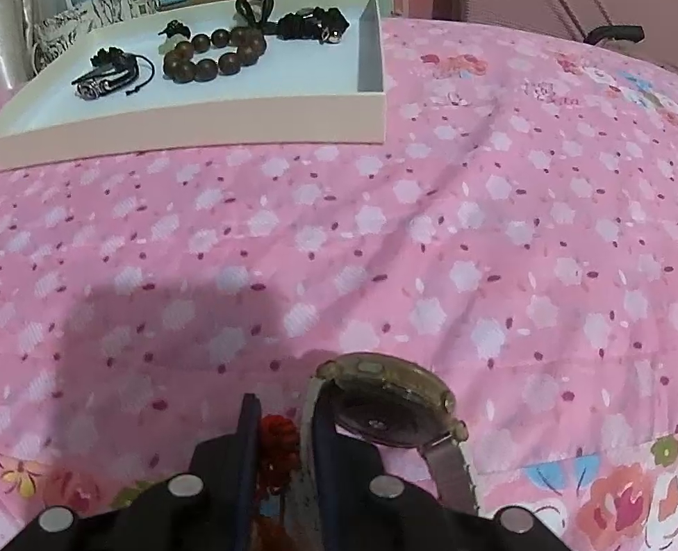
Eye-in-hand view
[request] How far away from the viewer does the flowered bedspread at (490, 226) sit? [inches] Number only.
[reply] 7.8
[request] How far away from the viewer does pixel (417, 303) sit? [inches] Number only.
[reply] 6.8
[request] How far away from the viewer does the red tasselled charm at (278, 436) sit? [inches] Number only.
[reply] 4.0
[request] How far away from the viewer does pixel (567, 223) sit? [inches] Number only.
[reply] 7.8
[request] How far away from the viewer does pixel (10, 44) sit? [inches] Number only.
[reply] 16.8
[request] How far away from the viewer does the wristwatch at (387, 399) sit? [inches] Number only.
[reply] 4.2
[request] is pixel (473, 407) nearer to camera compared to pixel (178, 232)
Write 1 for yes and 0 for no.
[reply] 1
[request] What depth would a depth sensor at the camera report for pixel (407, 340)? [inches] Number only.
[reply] 6.4
